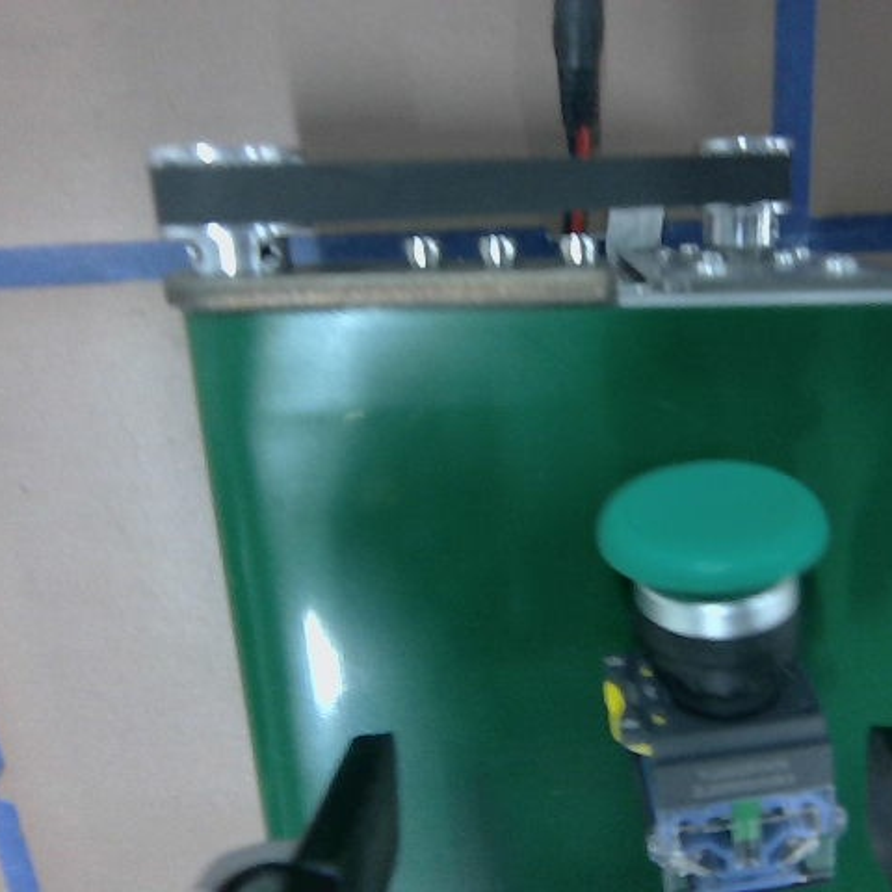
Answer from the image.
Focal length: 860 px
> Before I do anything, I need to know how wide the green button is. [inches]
The physical width of the green button comes out to 1.0 inches.
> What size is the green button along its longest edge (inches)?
The longest visible dimension of the green button is 1.7 inches.
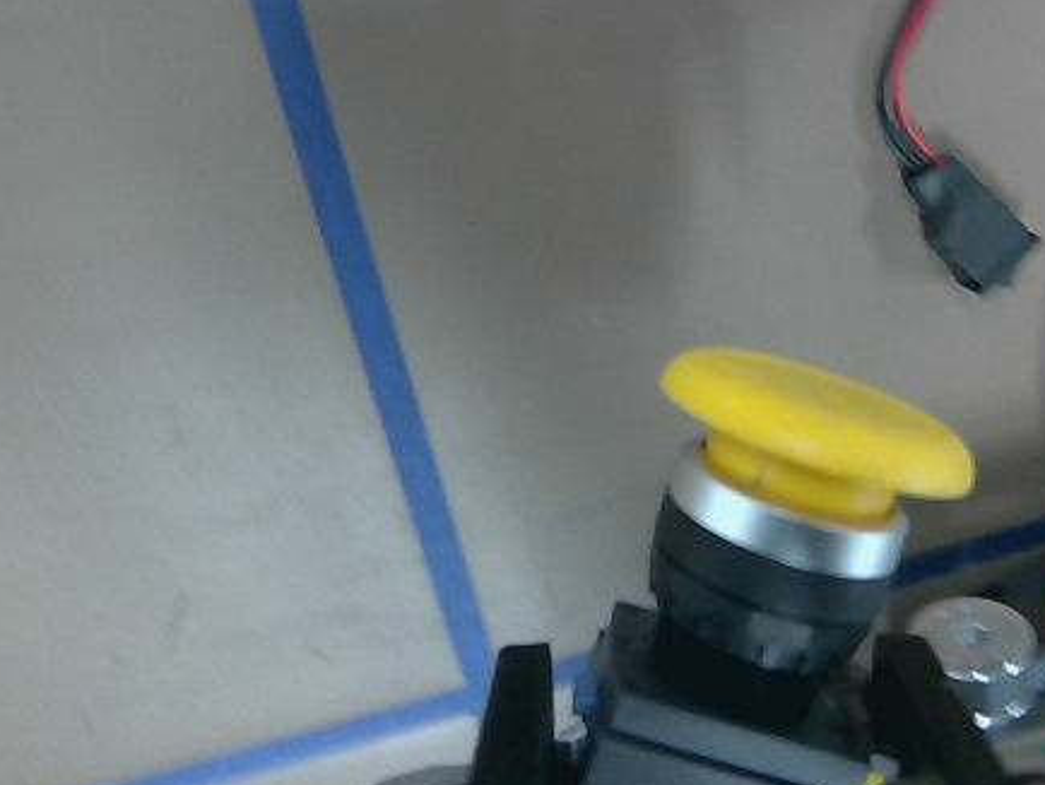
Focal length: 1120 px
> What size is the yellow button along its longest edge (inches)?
The longest visible dimension of the yellow button is 1.6 inches.
